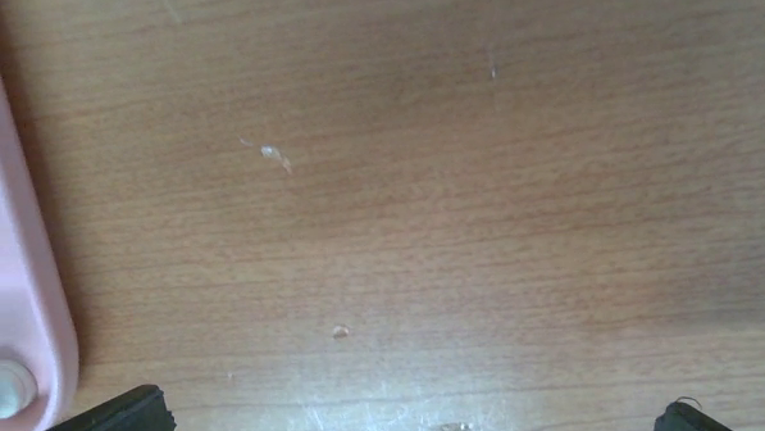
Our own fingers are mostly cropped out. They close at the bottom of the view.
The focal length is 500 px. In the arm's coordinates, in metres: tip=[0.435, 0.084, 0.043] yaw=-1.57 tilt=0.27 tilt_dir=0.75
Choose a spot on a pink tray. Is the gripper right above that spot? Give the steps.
Pink tray: at (39, 339)
Spot straight below the gripper: (440, 351)
Error right in the image ≈ -0.117 m
Error up in the image ≈ -0.006 m (measured parallel to the ground, though from here the point appears above the landing spot)
Image right, in the arm's axes = (cos(yaw), sin(yaw)) = (cos(-1.57), sin(-1.57)) = (0.001, -1.000)
Image up, in the arm's axes = (-sin(yaw), cos(yaw)) = (1.000, 0.001)
Move = error right × image right + error up × image up = -0.117 × (0.001, -1.000) + (-0.006) × (1.000, 0.001) = (-0.006, 0.117) m
Goal = tip + move = (0.435, 0.084) + (-0.006, 0.117) = (0.429, 0.201) m
Length of the move = √((-0.006)² + 0.117²) = 0.117 m
Lined up (within 0.02 m)? 0.117 ≥ 0.02, so no
